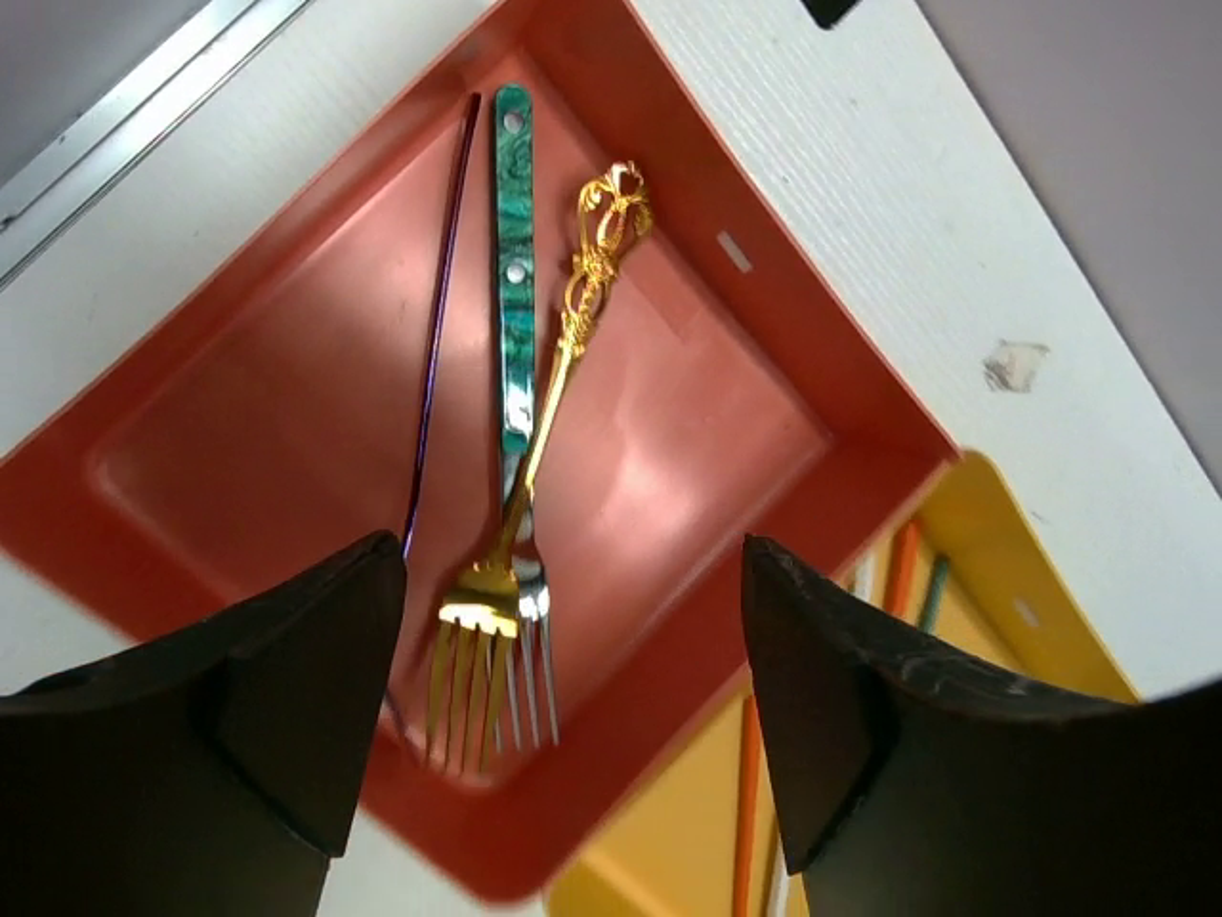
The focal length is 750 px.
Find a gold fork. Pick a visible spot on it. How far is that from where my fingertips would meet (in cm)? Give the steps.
Where the fingertips would meet: pixel (569, 550), depth: about 14.9 cm
Gold fork: pixel (478, 612), depth: about 25.4 cm
Ahead = object depth - fingertip depth = 25.4 - 14.9 = 10.5 cm
Right of the fingertips: about -3.5 cm
Down from the fingertips: about 3.3 cm
Straight-line distance = sqrt(ahead^2 + right^2 + down^2) = sqrt(10.5^2 + (-3.5)^2 + 3.3^2) = 11.5 cm
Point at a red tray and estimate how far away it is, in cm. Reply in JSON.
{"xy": [243, 444], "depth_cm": 23.2}
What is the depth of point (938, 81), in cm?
28.3
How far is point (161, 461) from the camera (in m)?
0.226
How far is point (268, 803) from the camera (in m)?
0.091
